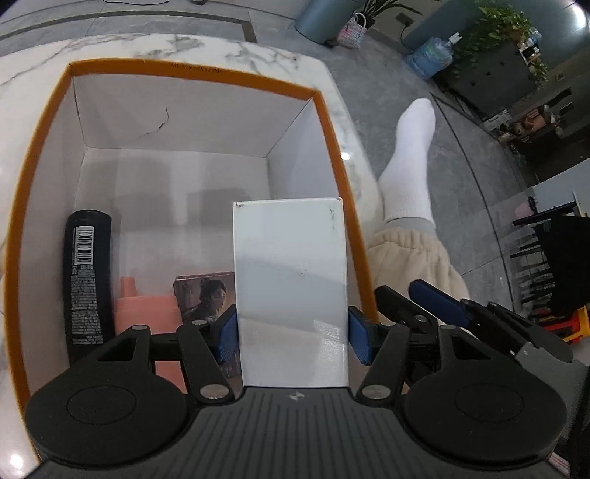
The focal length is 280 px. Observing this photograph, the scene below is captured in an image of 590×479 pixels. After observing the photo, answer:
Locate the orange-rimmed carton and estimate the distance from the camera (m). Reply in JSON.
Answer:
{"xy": [191, 79], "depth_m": 0.172}

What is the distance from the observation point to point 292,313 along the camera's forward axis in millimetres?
130

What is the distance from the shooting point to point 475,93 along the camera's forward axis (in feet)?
6.758

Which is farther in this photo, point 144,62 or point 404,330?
point 144,62

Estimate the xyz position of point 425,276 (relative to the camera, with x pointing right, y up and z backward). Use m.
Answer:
(0.130, -0.031, -0.254)

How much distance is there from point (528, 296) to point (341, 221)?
2.720 m

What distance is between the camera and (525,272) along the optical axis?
1.911 m

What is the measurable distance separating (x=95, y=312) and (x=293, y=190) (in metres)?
0.202

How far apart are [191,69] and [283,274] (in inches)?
6.47

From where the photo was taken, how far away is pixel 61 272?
0.502 ft

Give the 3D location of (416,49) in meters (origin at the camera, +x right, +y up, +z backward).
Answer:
(1.066, 1.747, -1.811)

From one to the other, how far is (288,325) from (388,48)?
247.2cm

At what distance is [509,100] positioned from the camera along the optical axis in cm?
208.2

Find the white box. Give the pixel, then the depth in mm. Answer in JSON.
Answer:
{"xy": [291, 290], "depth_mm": 130}

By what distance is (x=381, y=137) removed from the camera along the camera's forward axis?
47.23 inches

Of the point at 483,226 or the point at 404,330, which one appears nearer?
the point at 404,330

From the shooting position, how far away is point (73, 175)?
178mm

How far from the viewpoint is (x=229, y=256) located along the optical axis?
254 mm

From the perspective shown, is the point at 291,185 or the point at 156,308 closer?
the point at 156,308
